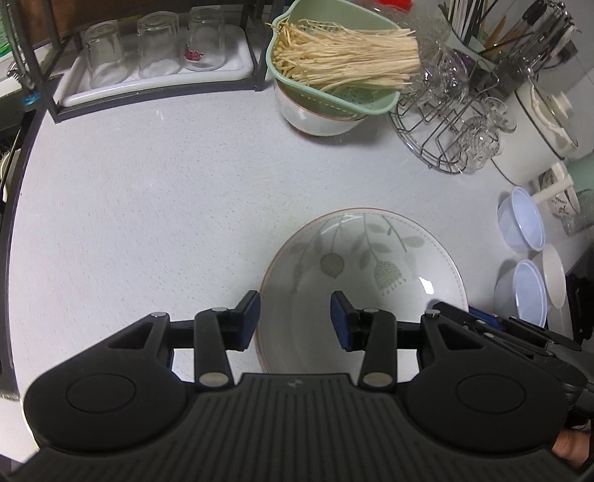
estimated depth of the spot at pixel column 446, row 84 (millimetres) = 326
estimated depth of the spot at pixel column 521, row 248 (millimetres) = 347
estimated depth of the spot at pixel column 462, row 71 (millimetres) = 298
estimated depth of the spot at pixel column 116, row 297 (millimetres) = 197
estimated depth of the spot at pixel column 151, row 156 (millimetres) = 252
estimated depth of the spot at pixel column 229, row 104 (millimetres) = 305
